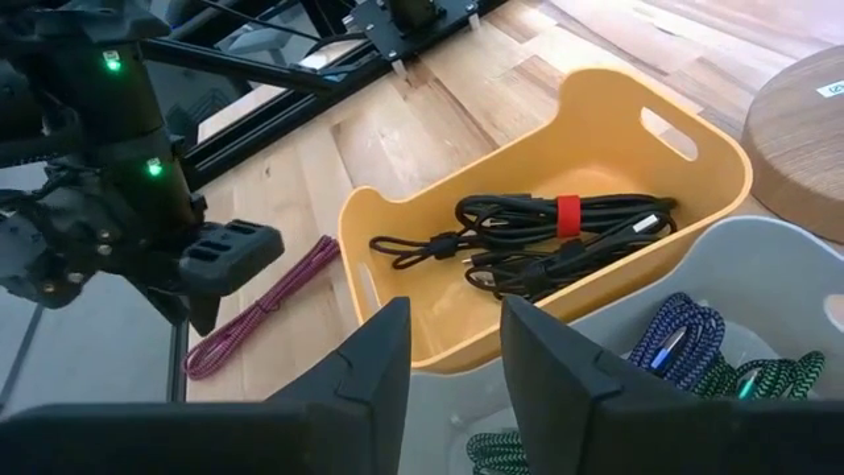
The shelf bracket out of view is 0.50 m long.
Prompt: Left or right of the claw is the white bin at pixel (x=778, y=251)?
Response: I'd say right.

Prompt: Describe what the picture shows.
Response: A gripper is above a wooden table with a yellow bin of black cables, a grey bin of blue and green cords, a loose pinkish-purple cord, a round wooden object and another black robot arm.

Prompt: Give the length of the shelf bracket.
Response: The shelf bracket is 0.50 m long.

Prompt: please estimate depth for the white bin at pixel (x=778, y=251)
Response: Its depth is about 17.3 centimeters.

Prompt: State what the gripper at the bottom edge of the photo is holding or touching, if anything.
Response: The gripper isn't holding anything.

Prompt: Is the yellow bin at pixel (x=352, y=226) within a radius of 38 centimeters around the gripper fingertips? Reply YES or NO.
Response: YES.

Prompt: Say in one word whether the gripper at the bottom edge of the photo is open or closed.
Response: Open

